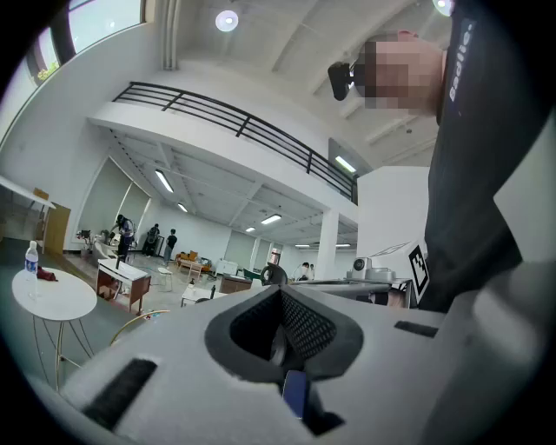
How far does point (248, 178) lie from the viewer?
2529 millimetres

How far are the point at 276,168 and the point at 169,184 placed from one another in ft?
9.814

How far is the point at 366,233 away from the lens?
8.345 ft

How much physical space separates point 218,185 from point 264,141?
1.624 m

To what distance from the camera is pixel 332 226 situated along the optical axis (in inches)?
92.12

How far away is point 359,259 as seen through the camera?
0.634ft

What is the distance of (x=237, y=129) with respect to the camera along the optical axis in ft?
6.710

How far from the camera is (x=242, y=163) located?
1.761m

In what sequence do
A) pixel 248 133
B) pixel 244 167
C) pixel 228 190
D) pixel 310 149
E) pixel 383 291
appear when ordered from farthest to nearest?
pixel 228 190, pixel 310 149, pixel 248 133, pixel 244 167, pixel 383 291

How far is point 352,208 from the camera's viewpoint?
2.721 m

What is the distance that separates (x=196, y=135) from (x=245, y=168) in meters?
0.891

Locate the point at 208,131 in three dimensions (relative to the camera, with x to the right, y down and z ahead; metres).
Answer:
(-1.027, -1.347, 1.596)

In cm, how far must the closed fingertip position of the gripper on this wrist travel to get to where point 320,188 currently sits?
247.0

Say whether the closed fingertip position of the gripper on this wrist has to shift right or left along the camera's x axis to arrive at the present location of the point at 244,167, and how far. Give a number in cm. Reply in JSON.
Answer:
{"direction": "left", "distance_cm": 49.5}

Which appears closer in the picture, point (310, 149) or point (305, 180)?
point (305, 180)

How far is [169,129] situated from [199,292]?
234.1 centimetres

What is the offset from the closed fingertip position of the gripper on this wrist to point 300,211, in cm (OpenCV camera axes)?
(59.7, -33.0, 340.7)

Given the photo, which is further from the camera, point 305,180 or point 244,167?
point 305,180

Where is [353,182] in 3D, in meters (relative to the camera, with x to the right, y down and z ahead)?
(2.054, -1.087, 3.216)

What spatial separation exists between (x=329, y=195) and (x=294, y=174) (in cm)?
83.4

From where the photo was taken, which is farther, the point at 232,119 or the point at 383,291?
the point at 232,119

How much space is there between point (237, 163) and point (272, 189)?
109.1 cm

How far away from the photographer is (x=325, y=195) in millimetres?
2379

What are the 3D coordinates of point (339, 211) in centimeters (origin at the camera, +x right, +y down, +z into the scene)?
(123.6, -20.5, 249.4)

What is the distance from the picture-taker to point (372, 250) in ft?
7.638

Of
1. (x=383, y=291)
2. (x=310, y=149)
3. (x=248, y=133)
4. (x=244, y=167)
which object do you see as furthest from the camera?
(x=310, y=149)

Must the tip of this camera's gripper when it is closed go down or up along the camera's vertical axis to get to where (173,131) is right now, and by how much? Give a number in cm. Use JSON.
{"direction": "up", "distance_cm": 135.3}
